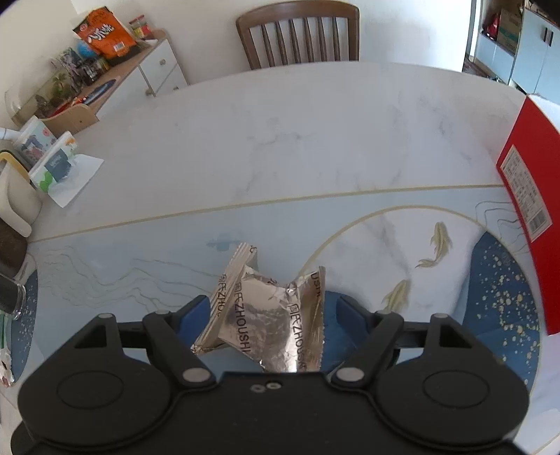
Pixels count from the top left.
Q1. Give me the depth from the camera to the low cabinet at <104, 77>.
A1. About 22.5 inches.

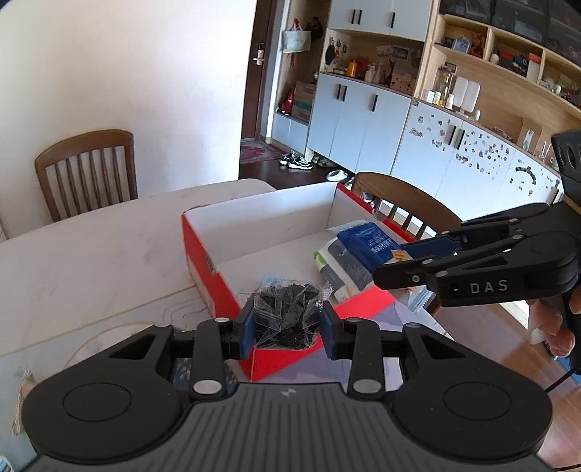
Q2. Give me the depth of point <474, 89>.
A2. About 55.6 inches.

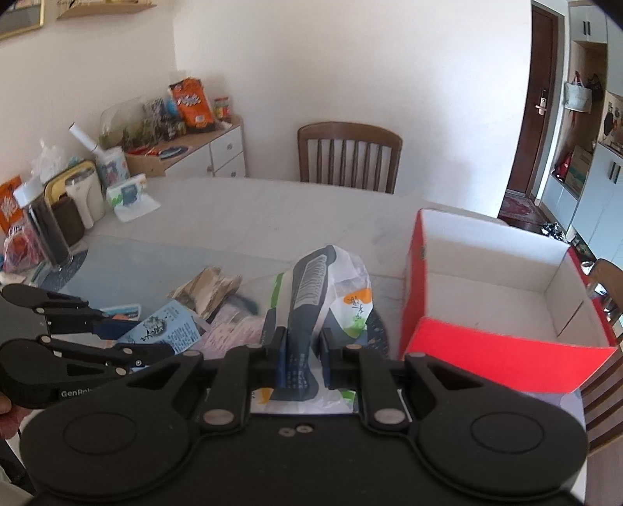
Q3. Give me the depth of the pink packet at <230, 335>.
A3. About 11.9 inches.

